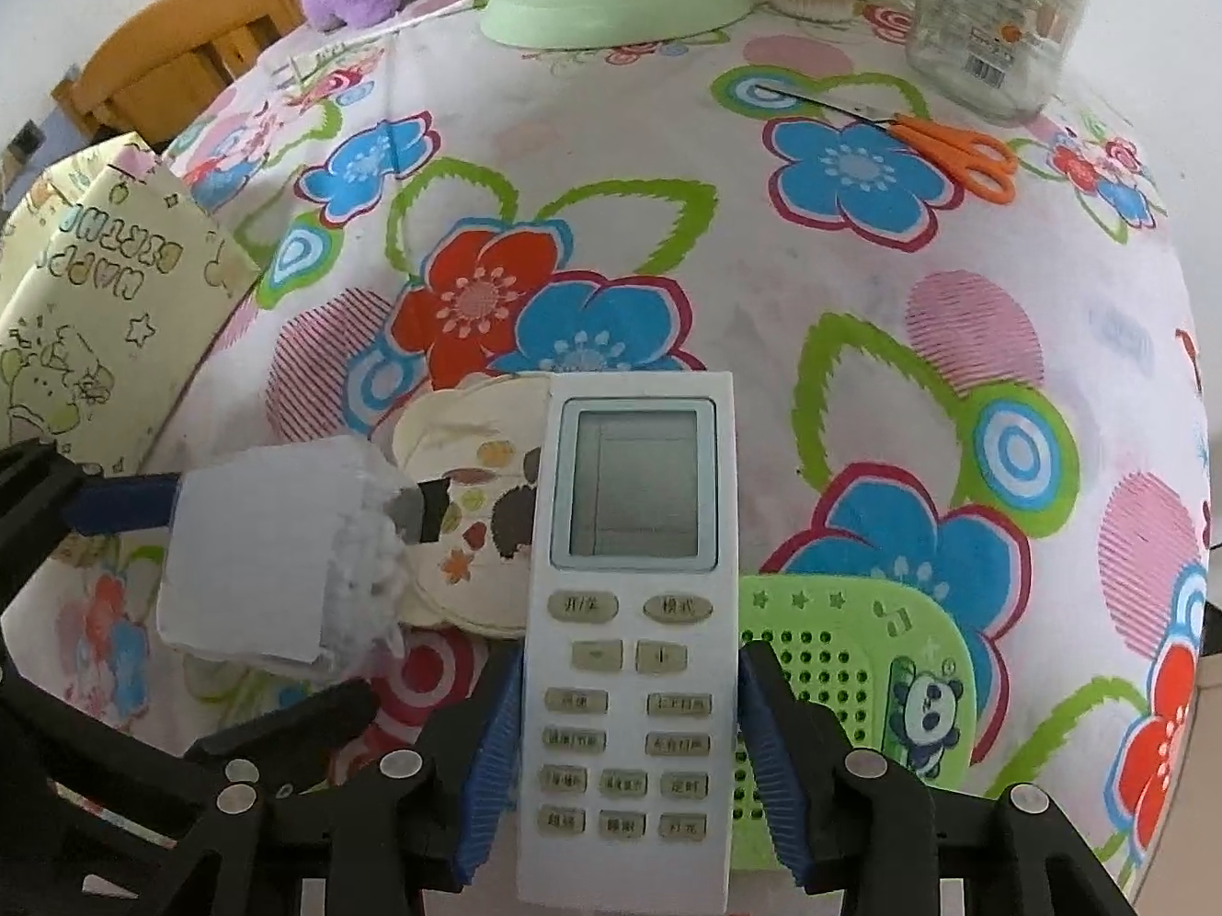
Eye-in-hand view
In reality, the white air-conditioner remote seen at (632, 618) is 1.7 inches wide.
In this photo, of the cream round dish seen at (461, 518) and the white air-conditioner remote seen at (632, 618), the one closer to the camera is the white air-conditioner remote.
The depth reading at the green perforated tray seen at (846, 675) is 4.9 inches.
